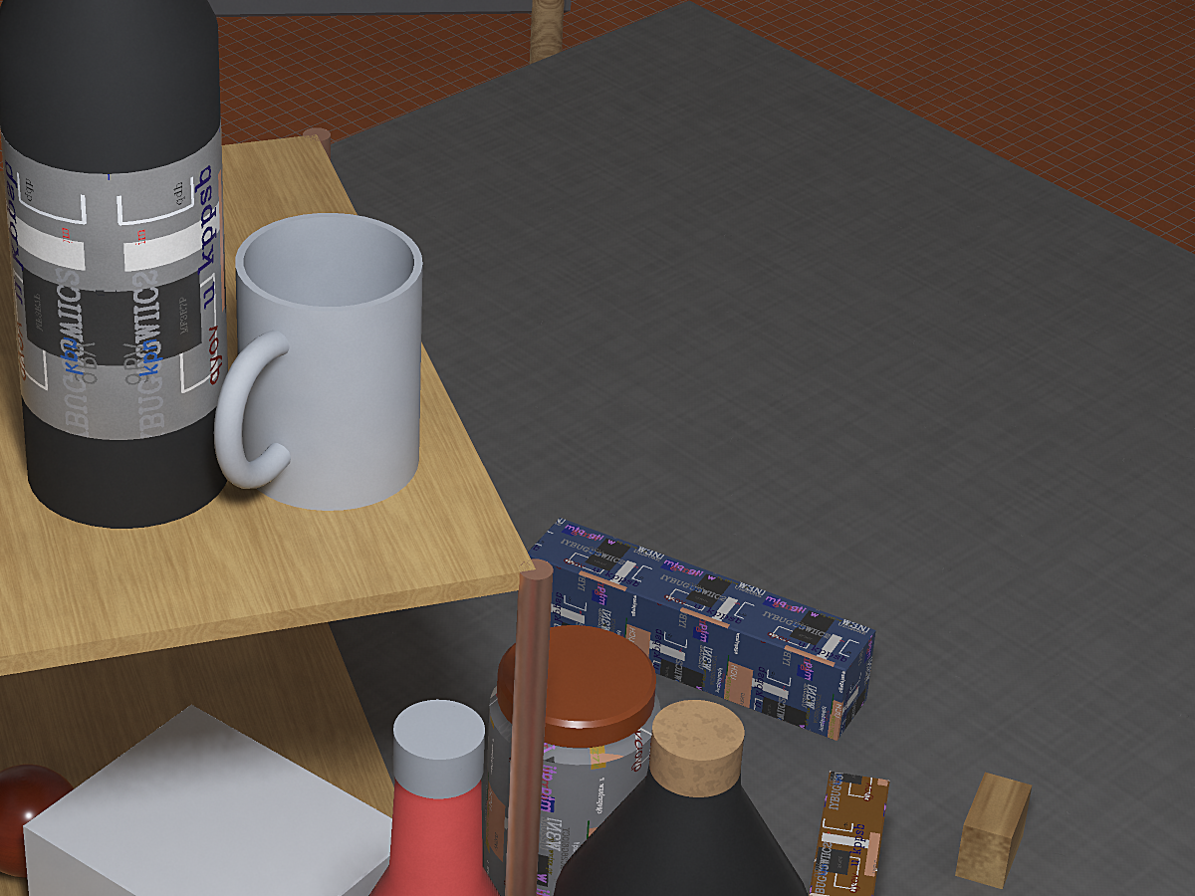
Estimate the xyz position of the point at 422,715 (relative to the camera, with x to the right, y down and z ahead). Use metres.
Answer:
(-0.058, 0.088, 0.959)

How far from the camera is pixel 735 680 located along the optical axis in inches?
56.27

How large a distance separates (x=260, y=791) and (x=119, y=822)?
0.063 m

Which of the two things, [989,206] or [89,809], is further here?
[989,206]

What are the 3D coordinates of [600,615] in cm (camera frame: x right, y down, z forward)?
(0.2, 8.4, 145.0)

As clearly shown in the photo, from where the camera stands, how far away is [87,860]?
122.8cm

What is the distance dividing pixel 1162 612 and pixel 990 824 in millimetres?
236

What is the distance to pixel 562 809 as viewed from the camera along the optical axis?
4.110 feet

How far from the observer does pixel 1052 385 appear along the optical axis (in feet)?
5.523

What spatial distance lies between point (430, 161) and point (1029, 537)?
1.659 ft

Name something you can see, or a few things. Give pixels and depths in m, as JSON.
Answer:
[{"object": "mug", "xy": [324, 363], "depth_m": 1.047}, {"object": "block", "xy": [993, 830], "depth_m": 1.324}]

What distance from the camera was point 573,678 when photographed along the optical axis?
1.253m

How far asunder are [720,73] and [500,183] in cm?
21.7

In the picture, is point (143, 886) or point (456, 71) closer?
point (143, 886)

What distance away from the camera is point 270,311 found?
104.1cm

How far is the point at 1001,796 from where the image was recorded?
4.408 feet

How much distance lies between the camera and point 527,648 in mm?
1077

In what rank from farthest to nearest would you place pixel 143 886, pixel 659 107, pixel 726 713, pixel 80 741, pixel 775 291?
pixel 659 107, pixel 775 291, pixel 80 741, pixel 143 886, pixel 726 713
